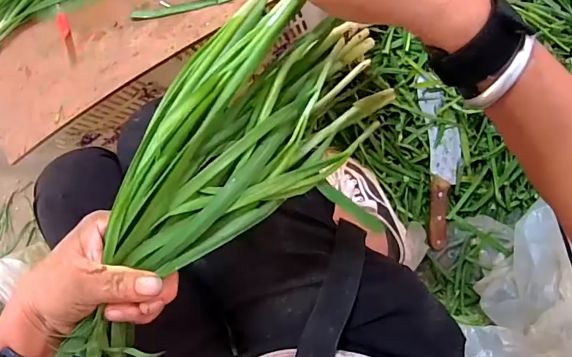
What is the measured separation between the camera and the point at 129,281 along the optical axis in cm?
25.2

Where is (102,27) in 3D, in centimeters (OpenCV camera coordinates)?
(-19.5, -16.9, 44.0)

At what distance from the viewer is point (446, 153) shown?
0.685 metres

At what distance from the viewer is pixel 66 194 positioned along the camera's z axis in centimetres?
37.7

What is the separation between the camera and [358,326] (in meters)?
0.356

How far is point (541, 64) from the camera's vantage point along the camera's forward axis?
20.2cm

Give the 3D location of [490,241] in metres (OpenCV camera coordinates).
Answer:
(0.350, 0.100, 0.705)

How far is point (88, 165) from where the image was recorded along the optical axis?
0.409 metres

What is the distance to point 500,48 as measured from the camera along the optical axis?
20.1 centimetres

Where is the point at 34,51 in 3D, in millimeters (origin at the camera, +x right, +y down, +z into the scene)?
(-292, -158, 456)

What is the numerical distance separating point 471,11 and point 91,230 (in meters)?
0.254

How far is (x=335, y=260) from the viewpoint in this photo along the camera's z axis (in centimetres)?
38.6

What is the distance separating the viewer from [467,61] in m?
0.214
